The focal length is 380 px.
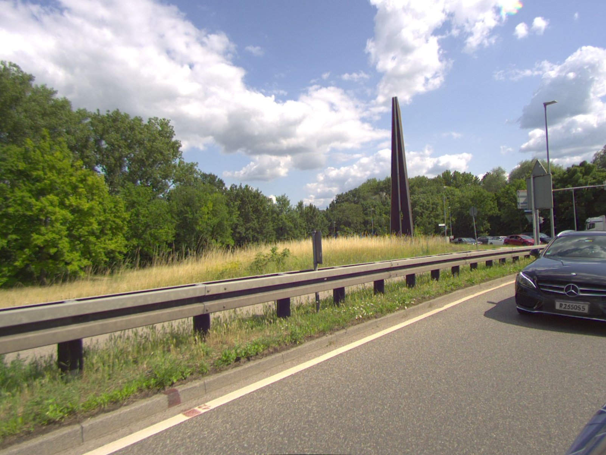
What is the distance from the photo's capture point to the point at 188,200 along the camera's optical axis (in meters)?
59.1

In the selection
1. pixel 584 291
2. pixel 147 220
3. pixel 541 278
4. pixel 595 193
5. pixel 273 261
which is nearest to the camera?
pixel 584 291

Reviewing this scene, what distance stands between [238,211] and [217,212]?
10.7 m

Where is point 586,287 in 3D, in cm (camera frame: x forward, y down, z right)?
(556, 86, 425)

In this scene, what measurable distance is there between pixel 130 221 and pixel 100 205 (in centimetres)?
1100

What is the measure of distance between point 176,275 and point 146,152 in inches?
2417

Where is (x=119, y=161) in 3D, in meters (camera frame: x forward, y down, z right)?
(74.34, -12.43, -35.88)

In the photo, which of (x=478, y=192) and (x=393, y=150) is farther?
(x=478, y=192)

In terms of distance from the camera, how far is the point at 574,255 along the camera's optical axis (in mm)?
7591

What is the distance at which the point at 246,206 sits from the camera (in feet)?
230

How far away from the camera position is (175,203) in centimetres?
5995

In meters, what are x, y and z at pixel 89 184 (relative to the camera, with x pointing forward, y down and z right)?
(40.01, -4.39, -22.53)

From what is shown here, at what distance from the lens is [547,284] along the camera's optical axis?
5.88 meters

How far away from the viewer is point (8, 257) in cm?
4131

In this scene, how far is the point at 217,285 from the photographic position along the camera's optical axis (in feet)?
35.0

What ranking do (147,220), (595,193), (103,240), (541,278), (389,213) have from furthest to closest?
(595,193)
(147,220)
(103,240)
(389,213)
(541,278)

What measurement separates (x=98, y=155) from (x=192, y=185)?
66.0 feet

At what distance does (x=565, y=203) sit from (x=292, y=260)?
63.8 m

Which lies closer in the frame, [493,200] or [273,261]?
[273,261]

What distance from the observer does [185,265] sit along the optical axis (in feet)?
40.5

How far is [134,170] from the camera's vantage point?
68940 millimetres

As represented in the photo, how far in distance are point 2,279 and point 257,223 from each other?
135 feet
